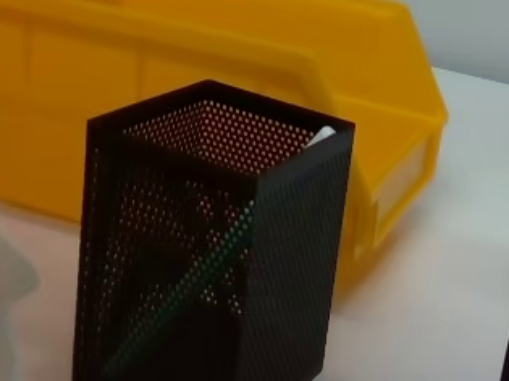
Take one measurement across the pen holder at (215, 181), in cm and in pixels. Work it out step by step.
Real span ~ 9.9 cm
Edges: (81, 244), (334, 278)
Apparent span = sqrt((334 - 81)**2 + (278 - 244)**2) = 255 px
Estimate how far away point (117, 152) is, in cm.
34.3
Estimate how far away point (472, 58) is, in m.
0.913
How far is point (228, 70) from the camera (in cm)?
44.8
